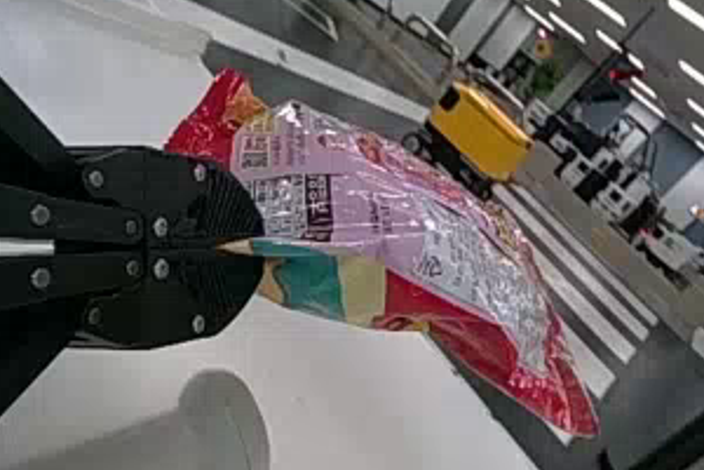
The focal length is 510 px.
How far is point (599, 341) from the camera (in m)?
3.65
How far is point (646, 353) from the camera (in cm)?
421.4
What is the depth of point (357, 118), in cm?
398.5
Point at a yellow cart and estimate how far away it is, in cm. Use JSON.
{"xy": [470, 142], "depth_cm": 383.3}
